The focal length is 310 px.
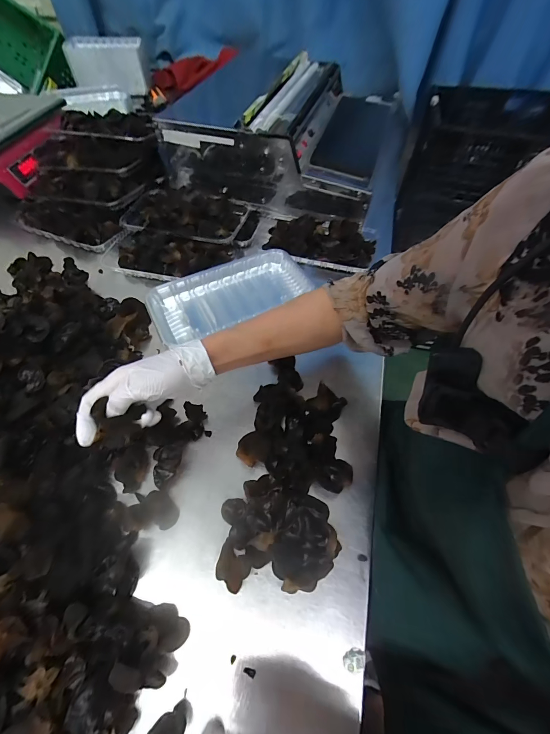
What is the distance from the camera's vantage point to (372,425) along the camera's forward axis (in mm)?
420

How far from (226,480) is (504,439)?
0.918 feet

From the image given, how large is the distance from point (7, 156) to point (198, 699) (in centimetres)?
93.0

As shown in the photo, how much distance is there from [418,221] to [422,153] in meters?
0.23

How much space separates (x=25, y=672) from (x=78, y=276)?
1.653ft

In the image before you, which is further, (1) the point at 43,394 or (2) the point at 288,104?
(2) the point at 288,104

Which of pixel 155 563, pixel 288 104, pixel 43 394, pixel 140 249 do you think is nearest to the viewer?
pixel 155 563

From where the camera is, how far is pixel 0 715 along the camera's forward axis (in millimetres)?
221

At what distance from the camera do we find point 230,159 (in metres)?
0.62

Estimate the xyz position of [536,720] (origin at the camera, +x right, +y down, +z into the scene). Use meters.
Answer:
(0.198, 0.267, 0.236)

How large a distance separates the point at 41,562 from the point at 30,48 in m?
1.67

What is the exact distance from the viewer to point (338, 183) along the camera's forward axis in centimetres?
59.2

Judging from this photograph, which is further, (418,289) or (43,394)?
(43,394)

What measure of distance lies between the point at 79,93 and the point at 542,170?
118.2 cm

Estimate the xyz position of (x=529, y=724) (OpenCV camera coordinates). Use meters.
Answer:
(0.196, 0.275, 0.240)

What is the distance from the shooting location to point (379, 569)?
0.32m

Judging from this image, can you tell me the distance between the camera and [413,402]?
0.34 m

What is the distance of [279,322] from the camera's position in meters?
0.35

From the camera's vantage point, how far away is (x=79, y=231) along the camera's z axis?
0.58 meters

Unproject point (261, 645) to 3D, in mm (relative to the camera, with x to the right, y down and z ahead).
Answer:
(-12, 262, 293)

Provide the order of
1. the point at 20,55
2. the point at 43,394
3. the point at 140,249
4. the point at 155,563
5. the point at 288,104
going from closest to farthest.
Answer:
the point at 155,563 → the point at 43,394 → the point at 140,249 → the point at 288,104 → the point at 20,55

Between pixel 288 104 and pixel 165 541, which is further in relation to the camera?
pixel 288 104

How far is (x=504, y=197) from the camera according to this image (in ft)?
0.66
